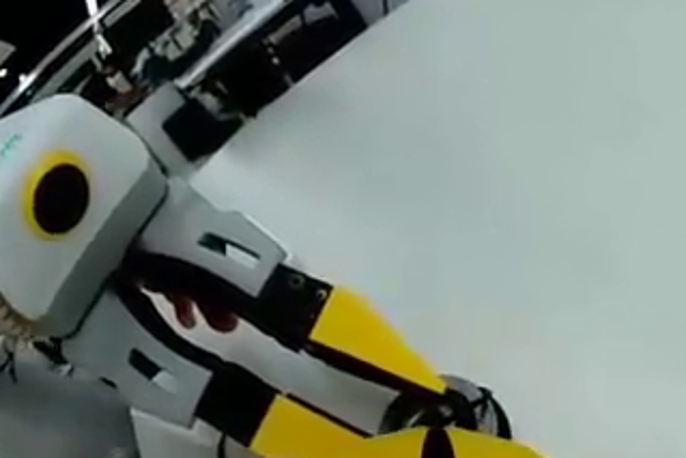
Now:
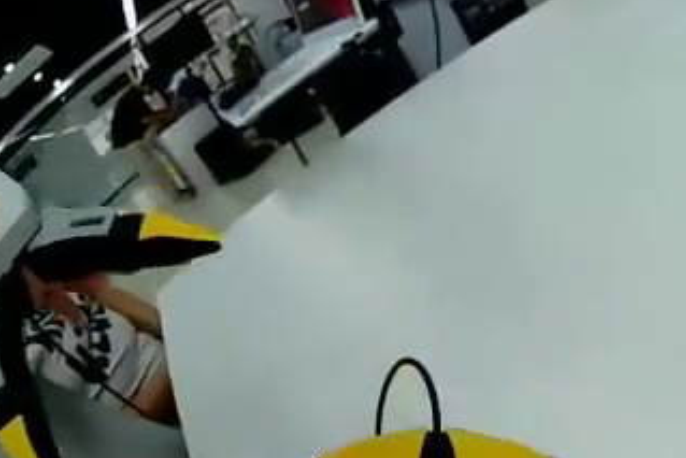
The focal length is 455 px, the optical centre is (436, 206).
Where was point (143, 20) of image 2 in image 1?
[103, 5]
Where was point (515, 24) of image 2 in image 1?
out of view
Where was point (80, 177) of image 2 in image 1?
hidden
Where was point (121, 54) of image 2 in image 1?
[84, 42]
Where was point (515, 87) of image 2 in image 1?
[465, 21]
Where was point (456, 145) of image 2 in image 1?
[404, 80]
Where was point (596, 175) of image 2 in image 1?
[546, 91]
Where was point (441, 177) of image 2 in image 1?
[388, 111]
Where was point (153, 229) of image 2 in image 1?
moved
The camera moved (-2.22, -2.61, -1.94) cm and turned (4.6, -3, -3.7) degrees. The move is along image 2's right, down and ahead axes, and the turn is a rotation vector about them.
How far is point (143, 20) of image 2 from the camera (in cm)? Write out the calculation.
In image 1: (103, 5)
Lens distortion: too large to triangulate
Estimated depth ~ 416.3 cm
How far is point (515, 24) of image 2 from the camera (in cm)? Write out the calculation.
In image 1: out of view, so can't triangulate
Estimated depth ~ 76.5 cm
